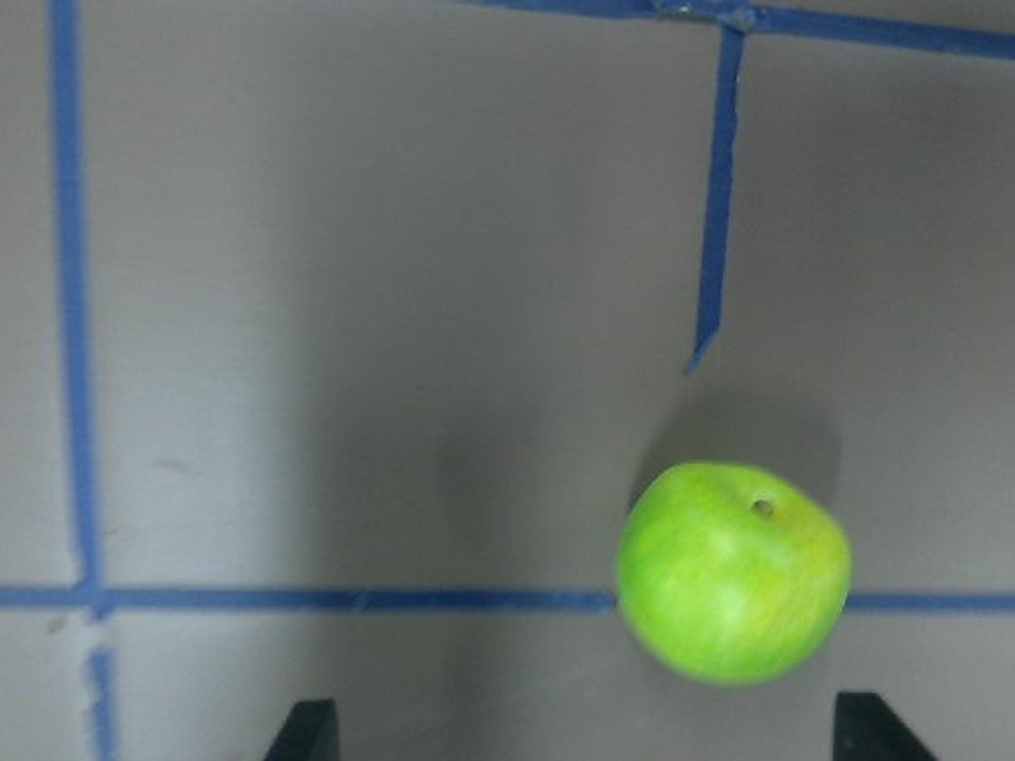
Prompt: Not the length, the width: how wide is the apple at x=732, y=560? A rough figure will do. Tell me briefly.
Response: Something like 3 in.

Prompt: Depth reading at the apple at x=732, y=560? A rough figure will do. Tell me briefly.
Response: 11 in.

